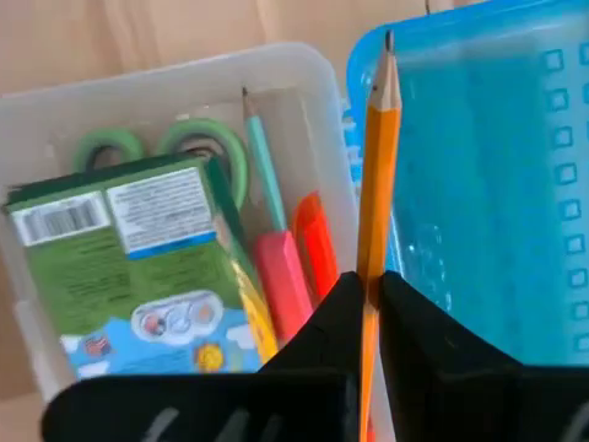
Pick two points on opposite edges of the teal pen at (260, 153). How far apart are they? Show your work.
Actual size: about 6.3 cm
Edge pixels: (243, 87), (281, 231)
Size in the image = sqrt((281 - 243)^2 + (231 - 87)^2) = 149 px
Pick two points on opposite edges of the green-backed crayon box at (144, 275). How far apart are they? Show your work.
Actual size: about 7.4 cm
Edge pixels: (44, 307), (244, 245)
Size in the image = sqrt((244 - 44)^2 + (307 - 245)^2) = 209 px
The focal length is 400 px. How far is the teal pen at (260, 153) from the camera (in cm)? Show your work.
Distance from the camera = focal length * actual size / size in the image = 400 * 6.3 / 149 = 16.9 cm
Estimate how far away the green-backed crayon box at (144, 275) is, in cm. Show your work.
Distance from the camera = focal length * actual size / size in the image = 400 * 7.4 / 209 = 14.2 cm
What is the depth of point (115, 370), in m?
0.148
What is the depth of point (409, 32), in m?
0.169
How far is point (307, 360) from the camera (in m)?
0.061
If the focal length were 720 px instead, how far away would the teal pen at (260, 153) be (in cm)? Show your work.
Distance from the camera = focal length * actual size / size in the image = 720 * 6.3 / 149 = 30.4 cm
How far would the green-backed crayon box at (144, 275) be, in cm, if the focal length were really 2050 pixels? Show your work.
Distance from the camera = focal length * actual size / size in the image = 2050 * 7.4 / 209 = 72.6 cm
